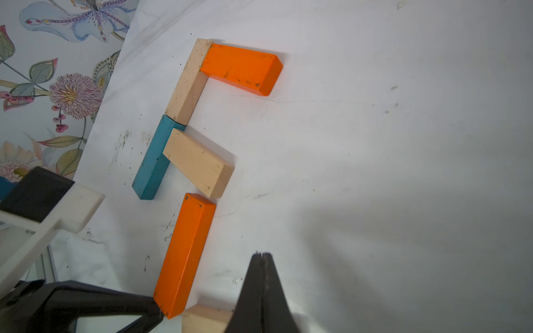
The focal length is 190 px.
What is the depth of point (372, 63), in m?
0.12
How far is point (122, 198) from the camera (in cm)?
25.3
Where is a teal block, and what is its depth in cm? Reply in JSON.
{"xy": [154, 164], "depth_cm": 20.2}
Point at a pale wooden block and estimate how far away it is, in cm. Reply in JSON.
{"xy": [193, 79], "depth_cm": 19.7}
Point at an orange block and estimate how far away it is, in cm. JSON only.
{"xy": [197, 212], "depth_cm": 15.3}
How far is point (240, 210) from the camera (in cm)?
14.6
